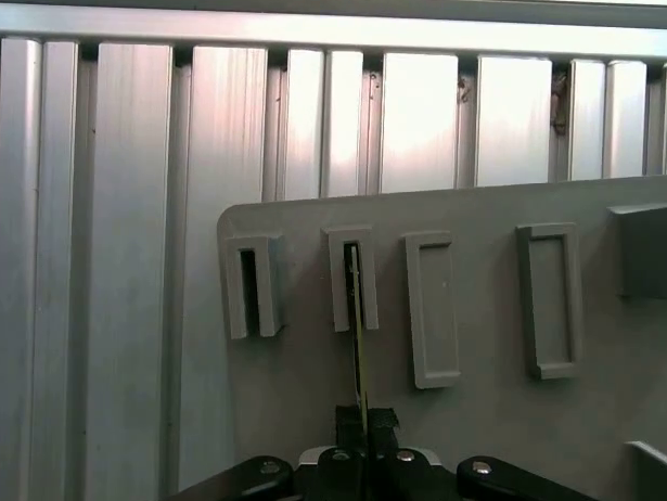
i need the depth for the ram at (356, 319)
No need to be exact.
Answer:
Around 6 inches.
Please compute the straight-line distance between the ram at (356, 319) and the spot at (86, 99). No need to be exact.
Answer:
Roughly 6 inches in a straight line.
Length of the straight line joining the spot at (68, 333) and the spot at (381, 42)? No need to be exact.
Answer:
Close to 7 inches.
Give me the range from the camera to the spot at (68, 333). No need to be exact.
Answer:
Somewhere near 7 inches.
Depth estimate for the spot at (605, 313), please. No need to be exact.
Answer:
Depth: 7 inches.
camera to the spot at (305, 365) distance pls
No need to be exact.
Answer:
About 7 inches from the camera.
Depth reading at the spot at (560, 308)? No need to be exact.
Answer:
I'd say 6 inches.
